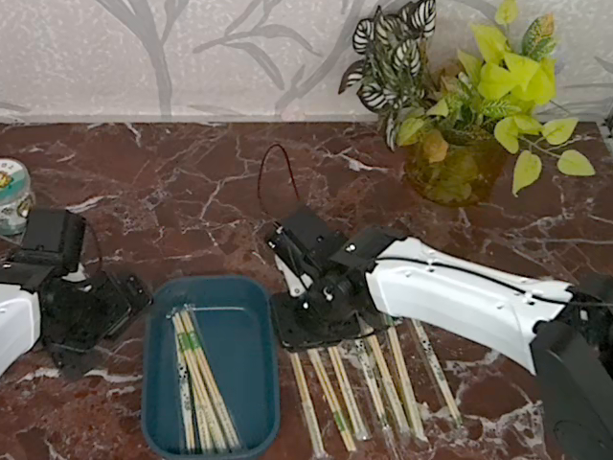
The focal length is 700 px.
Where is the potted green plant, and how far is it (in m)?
(451, 123), 0.980 m
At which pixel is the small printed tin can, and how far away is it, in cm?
(0, 187), 103.2 cm
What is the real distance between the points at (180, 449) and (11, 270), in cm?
34.9
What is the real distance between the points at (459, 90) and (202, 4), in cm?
41.8
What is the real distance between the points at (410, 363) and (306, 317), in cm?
23.1
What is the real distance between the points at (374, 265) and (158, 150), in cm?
61.5
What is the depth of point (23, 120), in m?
1.25
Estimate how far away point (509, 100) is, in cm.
93.1
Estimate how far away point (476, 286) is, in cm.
58.4
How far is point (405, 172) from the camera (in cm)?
115.7
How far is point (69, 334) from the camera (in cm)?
75.9
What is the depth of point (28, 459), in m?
0.87
